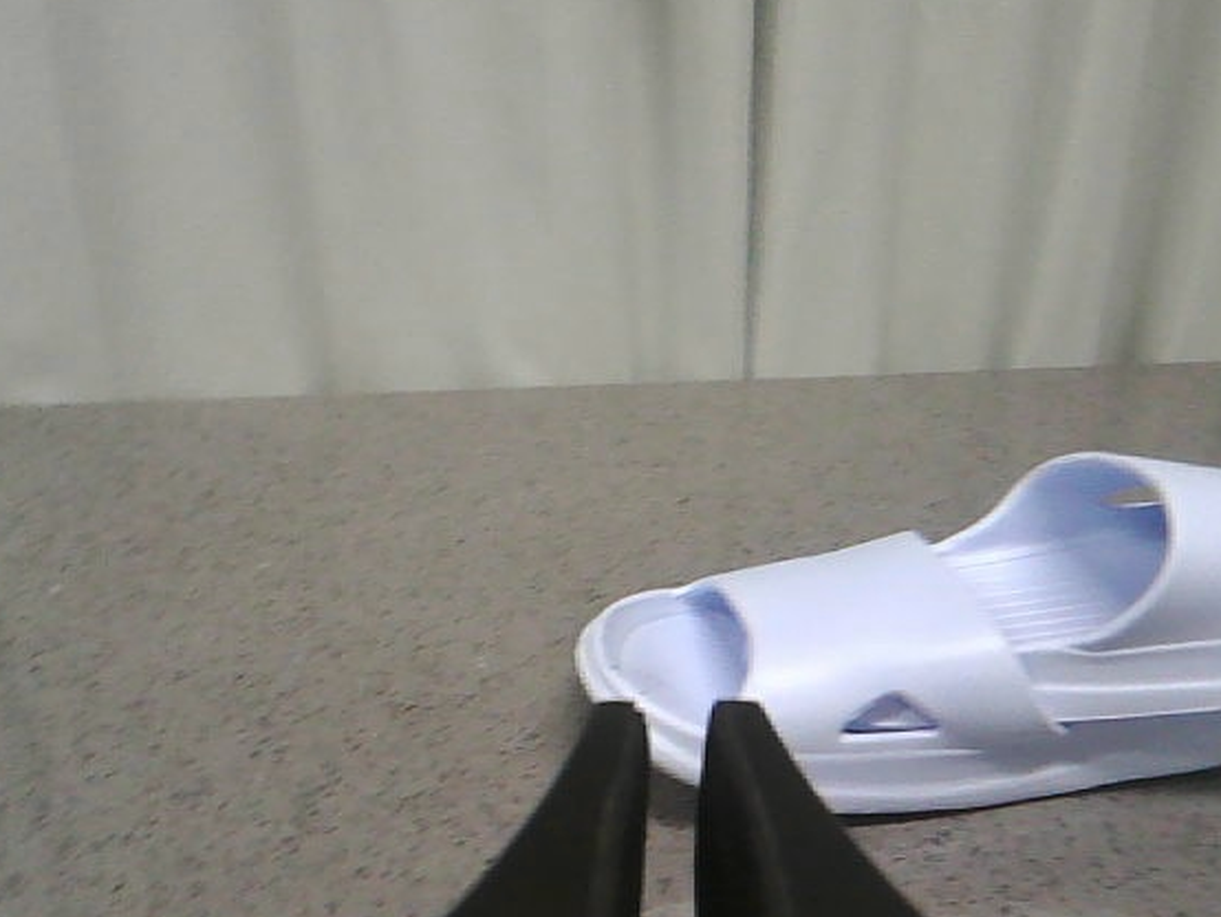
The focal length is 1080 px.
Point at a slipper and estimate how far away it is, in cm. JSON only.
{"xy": [1105, 633], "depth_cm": 32.2}
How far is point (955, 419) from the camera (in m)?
0.646
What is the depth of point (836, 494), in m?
0.540
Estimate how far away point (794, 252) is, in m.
0.655
